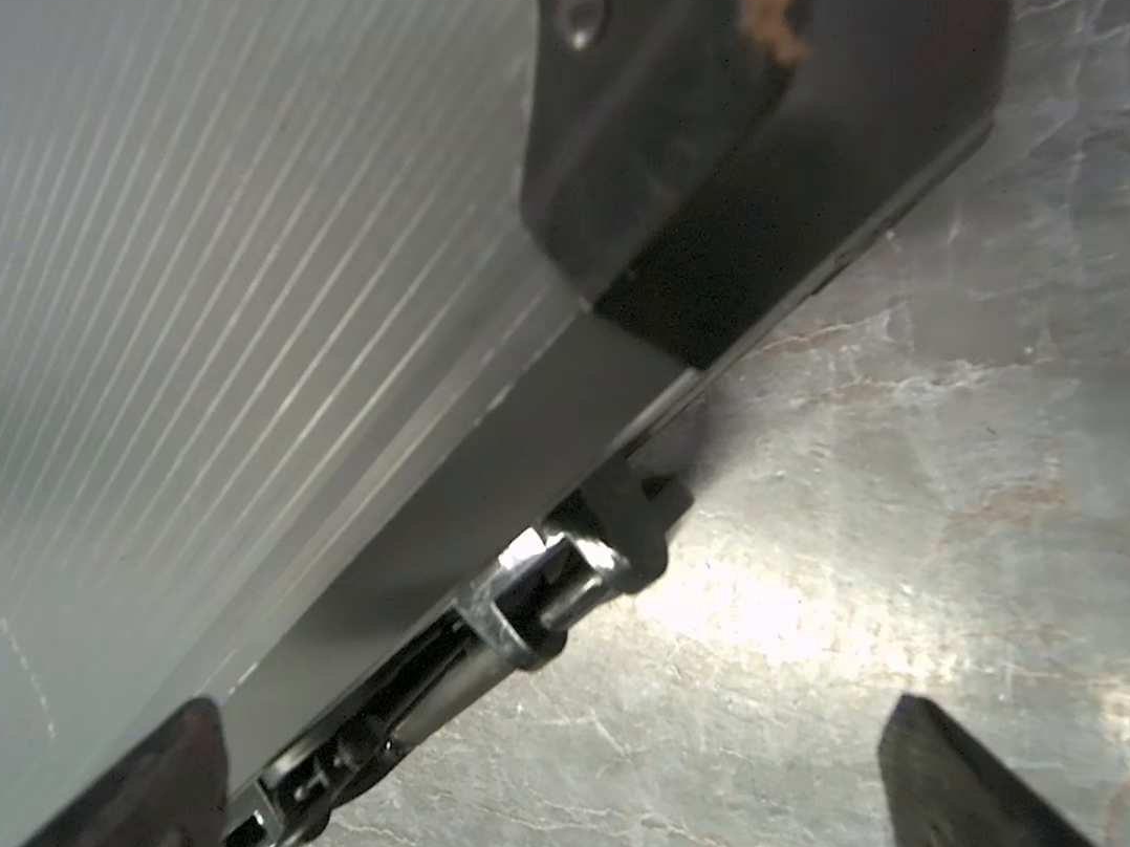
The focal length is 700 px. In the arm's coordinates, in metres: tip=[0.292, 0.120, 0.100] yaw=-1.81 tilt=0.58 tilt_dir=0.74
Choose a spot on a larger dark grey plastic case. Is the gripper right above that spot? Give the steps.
Larger dark grey plastic case: at (148, 190)
Going straight down, the gripper lands at: (732, 513)
Offset right in the picture ≈ -0.065 m
Offset up in the picture ≈ 0.070 m
Picture right, in the arm's axes = (cos(yaw), sin(yaw)) = (cos(-1.81), sin(-1.81)) = (-0.237, -0.972)
Picture up, in the arm's axes = (-sin(yaw), cos(yaw)) = (0.972, -0.237)
Move = offset right * picture right + offset up * picture up = -0.065 * (-0.237, -0.972) + 0.070 * (0.972, -0.237) = (0.083, 0.047) m
New position = tip + move = (0.292, 0.120) + (0.083, 0.047) = (0.375, 0.167) m
Distance to move = sqrt(0.083^2 + 0.047^2) = 0.095 m
Lined up (within 0.02 m)? 0.095 >= 0.02, so no
